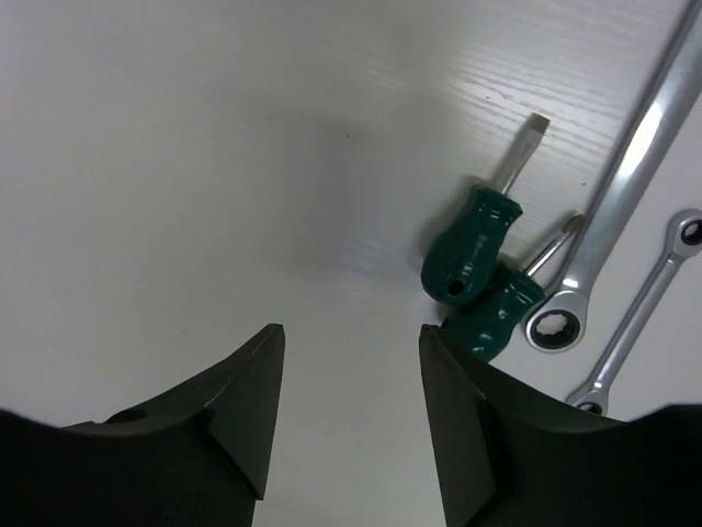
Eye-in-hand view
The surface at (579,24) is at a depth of 17.8 centimetres.
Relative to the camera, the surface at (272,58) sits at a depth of 20.0 centimetres.
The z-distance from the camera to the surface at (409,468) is 30.7 centimetres.
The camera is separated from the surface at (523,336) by 24.7 centimetres.
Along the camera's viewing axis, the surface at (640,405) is 25.8 centimetres out.
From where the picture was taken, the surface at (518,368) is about 25.8 centimetres away.
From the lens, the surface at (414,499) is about 32.1 centimetres away.
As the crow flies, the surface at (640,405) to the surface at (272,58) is 28.3 centimetres.
